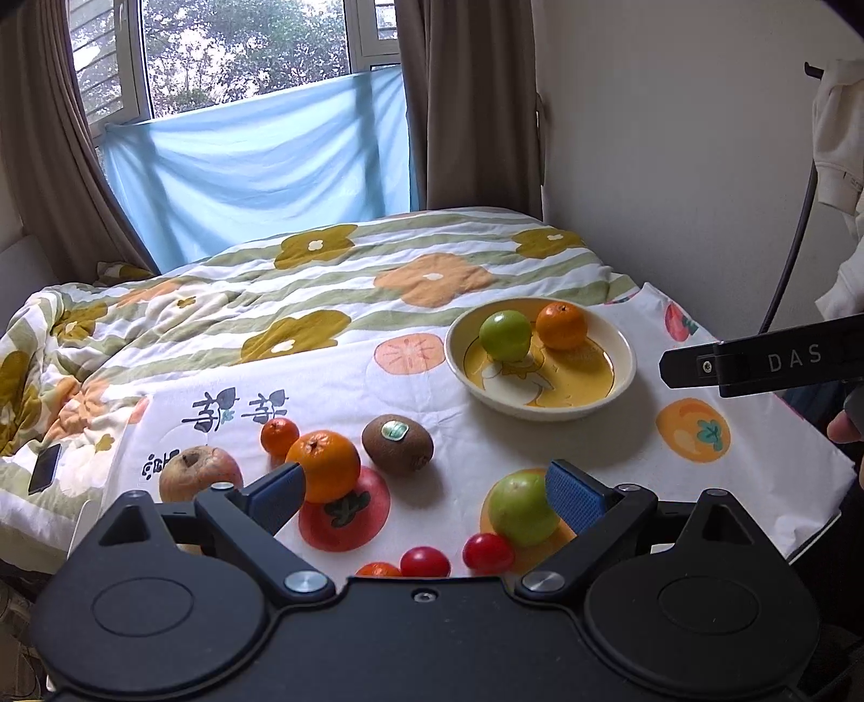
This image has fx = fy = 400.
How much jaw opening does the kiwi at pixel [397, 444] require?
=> Best guess: 5.0 cm.
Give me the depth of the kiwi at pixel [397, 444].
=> The kiwi at pixel [397, 444] sits about 31.3 cm away.
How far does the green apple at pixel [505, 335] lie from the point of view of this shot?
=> Depth: 40.3 cm.
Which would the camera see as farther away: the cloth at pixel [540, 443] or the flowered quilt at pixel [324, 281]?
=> The farther one is the flowered quilt.
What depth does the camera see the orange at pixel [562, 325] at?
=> It's about 41.4 cm away.
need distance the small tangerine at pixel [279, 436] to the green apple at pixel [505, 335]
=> roughly 24.0 cm
